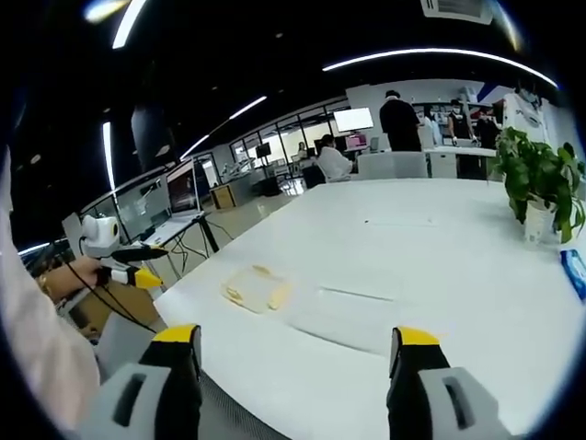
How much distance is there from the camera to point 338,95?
13.749 feet

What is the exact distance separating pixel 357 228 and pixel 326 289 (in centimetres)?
26.6

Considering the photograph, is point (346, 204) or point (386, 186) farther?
point (386, 186)

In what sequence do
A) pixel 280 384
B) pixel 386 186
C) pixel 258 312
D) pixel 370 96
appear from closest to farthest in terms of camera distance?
pixel 280 384 → pixel 258 312 → pixel 386 186 → pixel 370 96

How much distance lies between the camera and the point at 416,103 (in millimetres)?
3124

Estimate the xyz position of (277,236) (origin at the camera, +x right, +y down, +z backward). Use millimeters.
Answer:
(-56, 58, -691)

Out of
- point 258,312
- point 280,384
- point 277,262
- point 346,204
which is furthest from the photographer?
point 346,204

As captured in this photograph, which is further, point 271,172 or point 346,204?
point 271,172

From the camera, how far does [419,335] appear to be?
0.248 ft

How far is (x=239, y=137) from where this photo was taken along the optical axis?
513.6 centimetres

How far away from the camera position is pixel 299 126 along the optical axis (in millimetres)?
4804

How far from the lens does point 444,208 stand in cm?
52.0

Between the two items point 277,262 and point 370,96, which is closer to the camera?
point 277,262

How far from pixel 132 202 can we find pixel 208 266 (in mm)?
5176

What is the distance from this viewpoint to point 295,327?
0.983 ft

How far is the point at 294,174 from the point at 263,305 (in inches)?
187.26

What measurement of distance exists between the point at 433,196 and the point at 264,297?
73.2 centimetres

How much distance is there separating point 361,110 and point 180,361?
325.6 cm

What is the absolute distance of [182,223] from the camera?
28.87 inches

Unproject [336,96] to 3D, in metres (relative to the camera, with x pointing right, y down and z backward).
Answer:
(1.107, -3.260, -4.236)

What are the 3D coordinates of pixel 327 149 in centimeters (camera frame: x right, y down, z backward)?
(43.5, -89.2, -230.6)

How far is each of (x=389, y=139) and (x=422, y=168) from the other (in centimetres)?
138.8

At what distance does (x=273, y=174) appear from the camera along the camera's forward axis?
16.419 feet
